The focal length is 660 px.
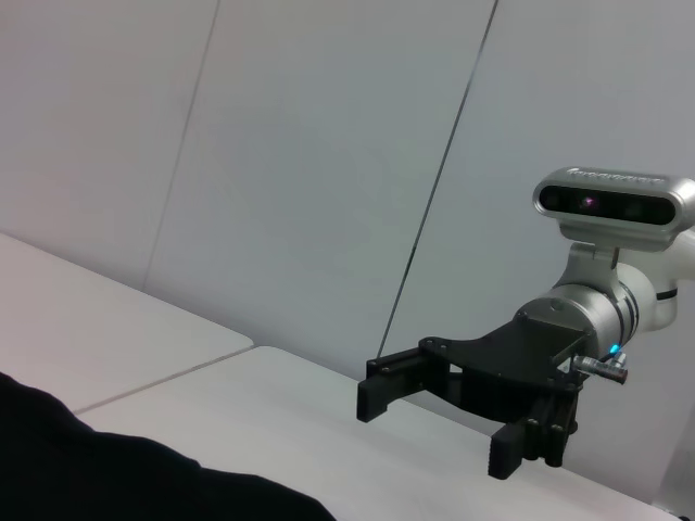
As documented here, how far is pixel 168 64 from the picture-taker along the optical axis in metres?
0.94

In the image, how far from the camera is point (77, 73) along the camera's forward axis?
3.225 feet

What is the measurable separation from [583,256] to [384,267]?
1.336 ft

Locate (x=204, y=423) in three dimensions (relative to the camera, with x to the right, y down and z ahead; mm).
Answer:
(-128, 152, 627)

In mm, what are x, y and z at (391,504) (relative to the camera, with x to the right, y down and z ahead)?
(45, 211, 583)

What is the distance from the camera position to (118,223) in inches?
38.94

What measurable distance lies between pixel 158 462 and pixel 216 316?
45.5 centimetres

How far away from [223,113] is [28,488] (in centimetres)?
60.1

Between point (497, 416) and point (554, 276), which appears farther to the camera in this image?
point (554, 276)

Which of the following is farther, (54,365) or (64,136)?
(64,136)

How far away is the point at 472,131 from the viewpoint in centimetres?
83.0

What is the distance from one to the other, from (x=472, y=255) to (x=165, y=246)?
444 mm

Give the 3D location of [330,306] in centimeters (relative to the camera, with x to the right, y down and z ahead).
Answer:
(-1.3, 5.9, 90.6)

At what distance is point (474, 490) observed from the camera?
0.66 m

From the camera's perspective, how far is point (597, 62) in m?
0.78

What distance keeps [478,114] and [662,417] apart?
1.397 feet

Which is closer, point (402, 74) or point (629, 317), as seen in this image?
point (629, 317)

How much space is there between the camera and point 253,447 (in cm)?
61.0

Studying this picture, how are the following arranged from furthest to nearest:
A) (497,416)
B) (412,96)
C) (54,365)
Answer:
(412,96) → (54,365) → (497,416)

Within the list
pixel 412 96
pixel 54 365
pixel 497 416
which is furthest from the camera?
pixel 412 96

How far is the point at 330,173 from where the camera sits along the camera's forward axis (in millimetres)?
889

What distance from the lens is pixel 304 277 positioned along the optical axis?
0.91 meters

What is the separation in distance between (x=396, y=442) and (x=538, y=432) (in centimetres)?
38.6
